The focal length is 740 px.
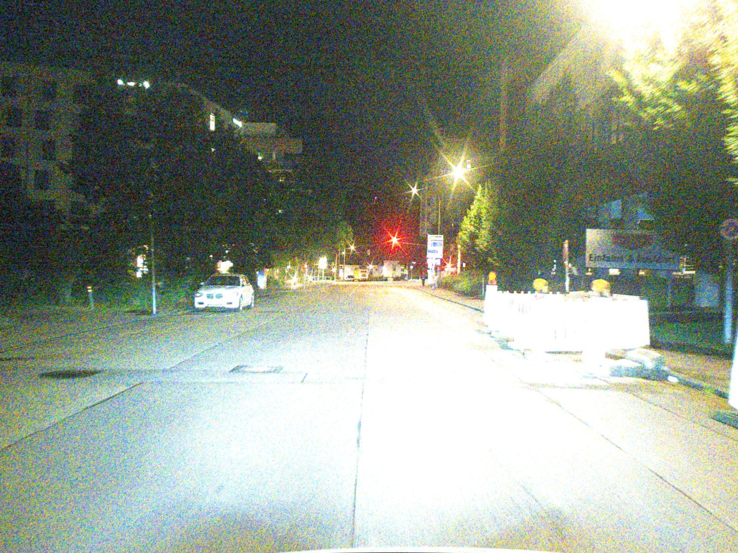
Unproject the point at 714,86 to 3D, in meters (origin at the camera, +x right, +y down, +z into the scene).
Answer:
(6.83, -3.58, 14.53)

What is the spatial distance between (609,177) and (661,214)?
75.9 ft

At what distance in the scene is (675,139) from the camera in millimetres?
15737

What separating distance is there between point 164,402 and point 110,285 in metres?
22.2

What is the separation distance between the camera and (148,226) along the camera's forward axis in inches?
1257

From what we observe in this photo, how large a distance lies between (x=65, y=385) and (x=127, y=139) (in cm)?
2581

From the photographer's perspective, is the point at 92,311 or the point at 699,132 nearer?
the point at 699,132

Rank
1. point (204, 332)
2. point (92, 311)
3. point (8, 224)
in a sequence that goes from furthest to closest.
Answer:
point (8, 224), point (92, 311), point (204, 332)

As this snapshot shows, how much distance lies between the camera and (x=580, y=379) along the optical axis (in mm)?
11684

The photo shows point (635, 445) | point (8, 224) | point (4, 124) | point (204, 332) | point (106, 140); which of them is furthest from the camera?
point (4, 124)

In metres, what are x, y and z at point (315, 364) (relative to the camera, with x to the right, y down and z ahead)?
(-0.90, 1.42, 12.65)

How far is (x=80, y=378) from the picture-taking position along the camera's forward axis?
11.1m

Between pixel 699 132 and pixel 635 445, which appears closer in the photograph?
pixel 635 445

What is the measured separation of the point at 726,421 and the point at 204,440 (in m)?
5.83

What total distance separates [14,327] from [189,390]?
11.1 m

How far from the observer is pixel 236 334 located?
18269mm

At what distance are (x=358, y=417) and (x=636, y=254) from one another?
74.6 ft

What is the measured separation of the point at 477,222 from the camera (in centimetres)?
4937

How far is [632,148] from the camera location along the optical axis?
18051 millimetres

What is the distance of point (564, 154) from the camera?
36.1 meters

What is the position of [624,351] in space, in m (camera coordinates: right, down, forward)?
(5.16, 1.44, 14.91)

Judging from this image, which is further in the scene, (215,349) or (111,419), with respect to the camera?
(215,349)

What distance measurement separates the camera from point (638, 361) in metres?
12.7
